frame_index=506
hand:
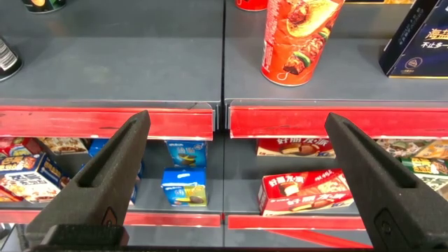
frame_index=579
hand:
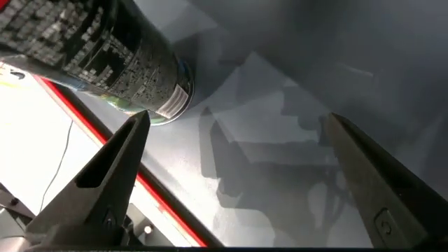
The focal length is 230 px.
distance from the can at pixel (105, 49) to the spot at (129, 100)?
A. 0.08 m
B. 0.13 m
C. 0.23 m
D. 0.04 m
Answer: D. 0.04 m
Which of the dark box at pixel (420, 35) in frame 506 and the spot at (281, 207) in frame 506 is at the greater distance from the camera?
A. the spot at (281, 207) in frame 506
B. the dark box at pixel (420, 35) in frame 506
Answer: A. the spot at (281, 207) in frame 506
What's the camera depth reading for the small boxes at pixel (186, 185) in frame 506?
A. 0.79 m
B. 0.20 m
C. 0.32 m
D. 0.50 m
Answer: D. 0.50 m
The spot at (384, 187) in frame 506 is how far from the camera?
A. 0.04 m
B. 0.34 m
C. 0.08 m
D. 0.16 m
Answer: C. 0.08 m
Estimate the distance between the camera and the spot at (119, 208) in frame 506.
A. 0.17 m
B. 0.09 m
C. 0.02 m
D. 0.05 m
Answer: B. 0.09 m
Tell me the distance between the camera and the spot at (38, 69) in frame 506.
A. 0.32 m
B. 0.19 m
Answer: A. 0.32 m
